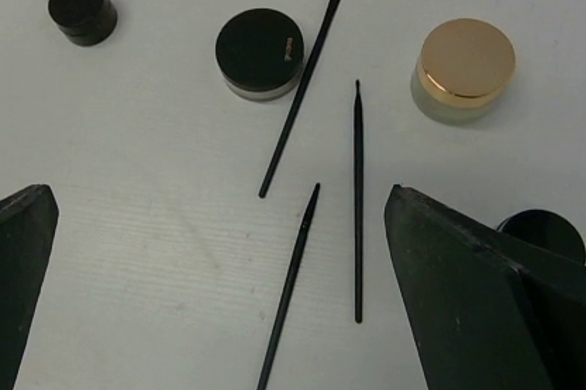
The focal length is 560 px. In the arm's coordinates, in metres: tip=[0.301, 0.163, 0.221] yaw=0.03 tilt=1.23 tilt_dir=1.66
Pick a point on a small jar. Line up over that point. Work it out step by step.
Small jar: at (466, 59)
Where the gripper would land: (276, 279)
Gap right in the picture: about 0.124 m
Gap up in the picture: about 0.123 m
Picture right, in the arm's axes = (cos(yaw), sin(yaw)) = (cos(0.03), sin(0.03)) = (1.000, 0.030)
Picture up, in the arm's axes = (-sin(yaw), cos(yaw)) = (-0.030, 1.000)
Move = gap right * picture right + gap up * picture up = 0.124 * (1.000, 0.030) + 0.123 * (-0.030, 1.000) = (0.120, 0.127) m
New position = tip + move = (0.301, 0.163) + (0.120, 0.127) = (0.421, 0.290) m
Length of the move = sqrt(0.120^2 + 0.127^2) = 0.175 m
Already lined up (within 0.02 m)? 0.175 >= 0.02, so no
